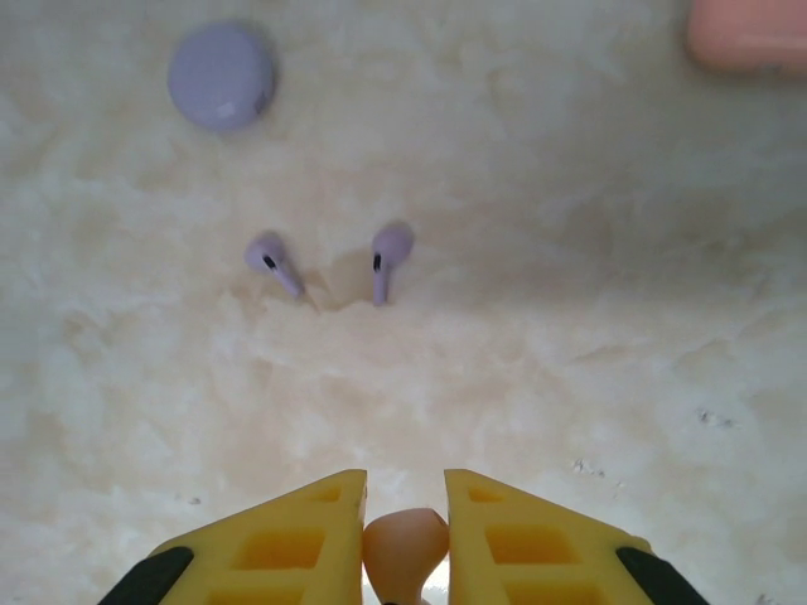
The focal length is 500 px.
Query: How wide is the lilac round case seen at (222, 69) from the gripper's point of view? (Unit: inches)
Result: That'd be about 1.9 in.
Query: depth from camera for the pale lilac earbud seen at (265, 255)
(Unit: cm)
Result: The depth is 22.2 cm.
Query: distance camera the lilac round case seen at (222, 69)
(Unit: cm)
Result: 22.1 cm or so.
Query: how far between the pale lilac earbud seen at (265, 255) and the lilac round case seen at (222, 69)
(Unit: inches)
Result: About 3.4 in.
